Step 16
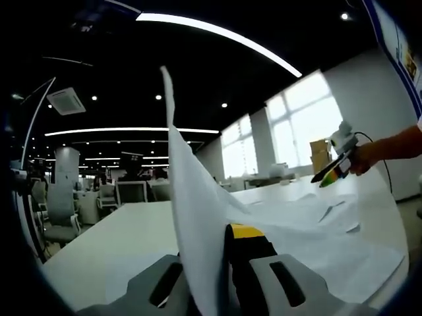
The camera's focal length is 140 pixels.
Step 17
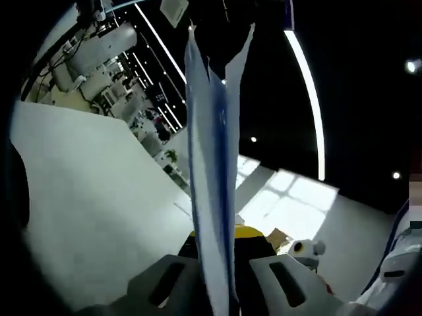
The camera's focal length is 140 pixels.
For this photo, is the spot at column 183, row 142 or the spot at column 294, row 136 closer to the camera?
the spot at column 294, row 136

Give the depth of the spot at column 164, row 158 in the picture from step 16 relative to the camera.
5.54 meters

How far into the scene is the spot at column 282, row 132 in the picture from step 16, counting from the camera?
2.88 meters

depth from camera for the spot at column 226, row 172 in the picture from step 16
4.92 meters

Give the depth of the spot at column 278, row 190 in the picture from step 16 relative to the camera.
0.92 meters

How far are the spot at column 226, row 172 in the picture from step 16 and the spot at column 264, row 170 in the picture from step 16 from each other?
1.83 meters

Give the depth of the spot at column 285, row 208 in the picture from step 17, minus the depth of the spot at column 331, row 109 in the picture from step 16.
0.77 meters

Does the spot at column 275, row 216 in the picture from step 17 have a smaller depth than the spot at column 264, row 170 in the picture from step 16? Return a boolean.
true

